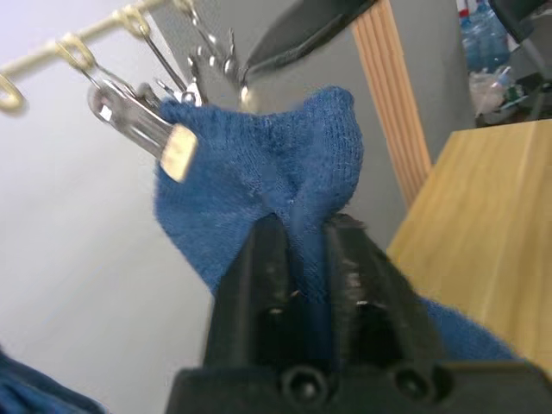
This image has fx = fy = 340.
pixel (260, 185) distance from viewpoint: 3.9 in
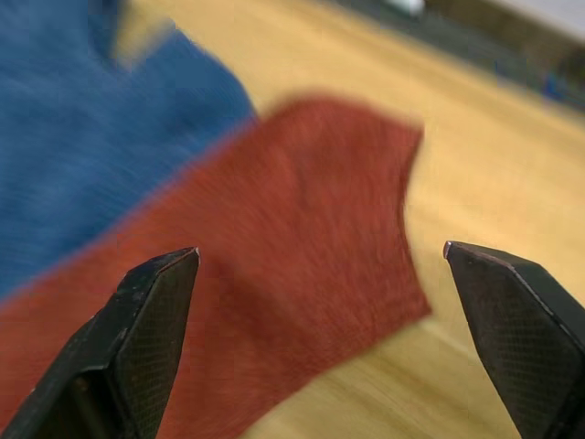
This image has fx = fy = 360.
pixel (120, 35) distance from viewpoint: 6.4 in
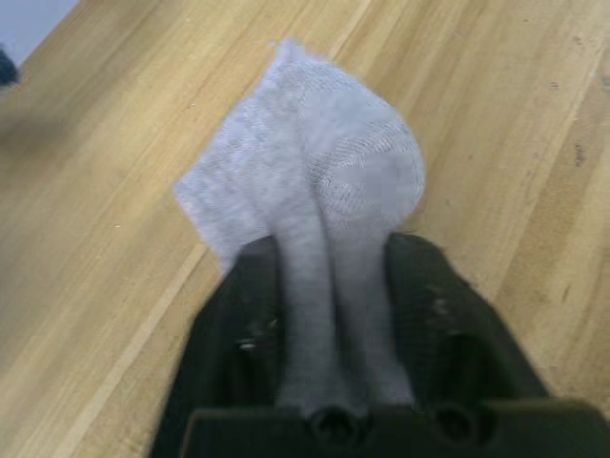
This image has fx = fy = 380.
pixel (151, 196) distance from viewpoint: 4.8 in
